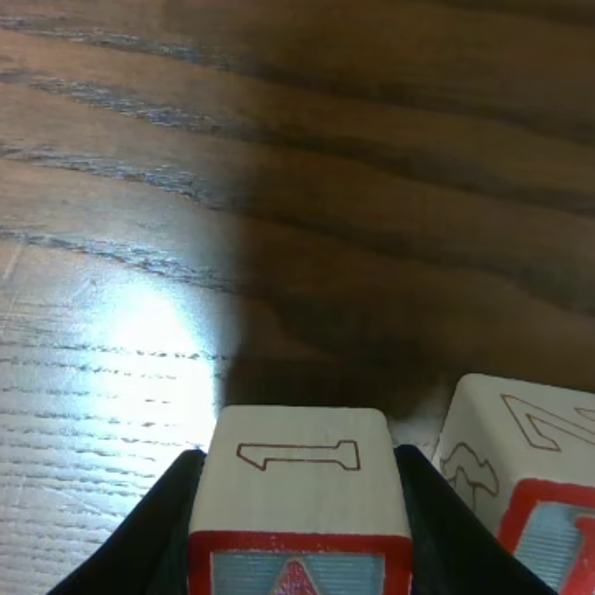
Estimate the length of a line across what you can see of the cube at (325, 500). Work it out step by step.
Actual size: about 2.9 cm
Edges: (195, 500), (402, 500)
Size in the image = 402 - 195 = 207 px
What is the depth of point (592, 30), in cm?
8.2
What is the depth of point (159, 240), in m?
0.096
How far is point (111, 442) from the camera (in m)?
0.111
